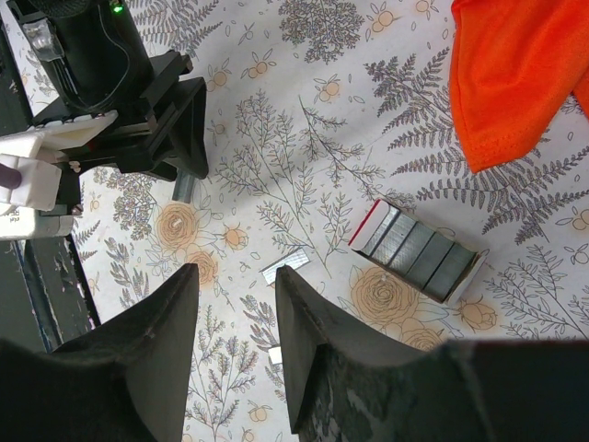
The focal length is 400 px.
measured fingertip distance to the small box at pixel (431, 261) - 0.163 meters
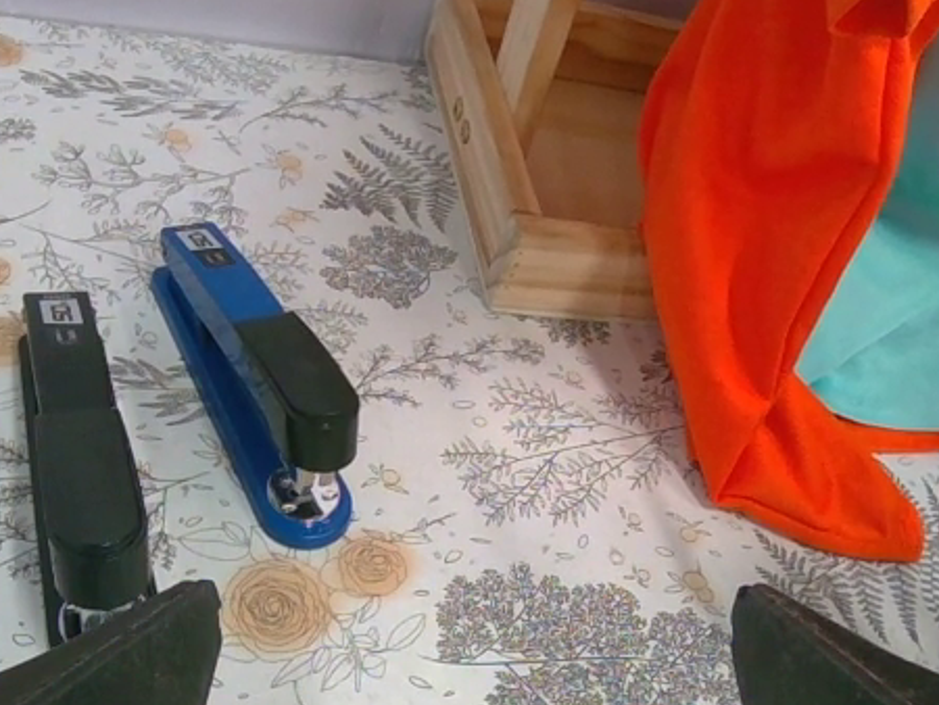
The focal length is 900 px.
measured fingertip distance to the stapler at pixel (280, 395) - 0.176 meters
